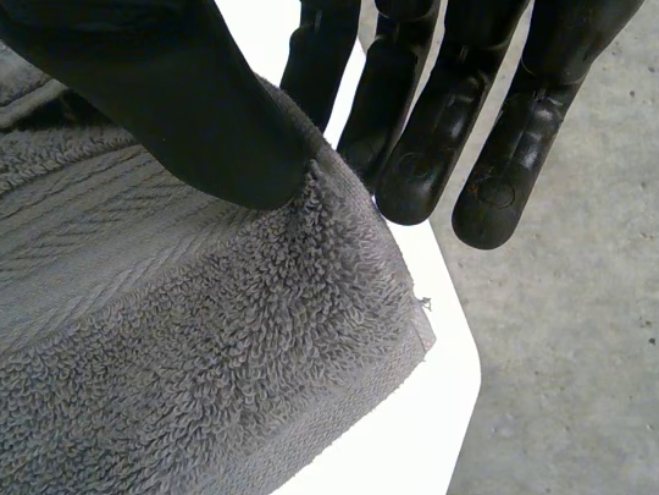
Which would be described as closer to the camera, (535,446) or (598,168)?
(598,168)

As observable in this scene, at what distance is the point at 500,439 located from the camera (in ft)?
2.328

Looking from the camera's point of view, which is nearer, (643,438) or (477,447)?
(643,438)

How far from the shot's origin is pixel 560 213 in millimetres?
570

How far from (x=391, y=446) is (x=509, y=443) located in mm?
376

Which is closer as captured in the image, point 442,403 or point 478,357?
point 442,403

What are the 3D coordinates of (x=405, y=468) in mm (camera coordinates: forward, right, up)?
(429, 68, -196)

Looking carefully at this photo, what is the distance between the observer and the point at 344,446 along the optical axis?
1.184 ft

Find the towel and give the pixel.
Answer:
(134, 374)

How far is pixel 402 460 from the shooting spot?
42.6 centimetres

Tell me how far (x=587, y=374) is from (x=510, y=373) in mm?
97

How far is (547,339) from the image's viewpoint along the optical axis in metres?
0.628

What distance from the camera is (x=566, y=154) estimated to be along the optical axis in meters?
0.545

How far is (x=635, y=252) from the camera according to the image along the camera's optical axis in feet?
1.794

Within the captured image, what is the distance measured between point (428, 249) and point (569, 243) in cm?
16.8

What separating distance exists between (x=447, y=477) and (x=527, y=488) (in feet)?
1.004

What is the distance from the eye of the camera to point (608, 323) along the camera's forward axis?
1.925ft

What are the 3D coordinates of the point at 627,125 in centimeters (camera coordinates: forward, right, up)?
(50.9, 32.4, 13.3)
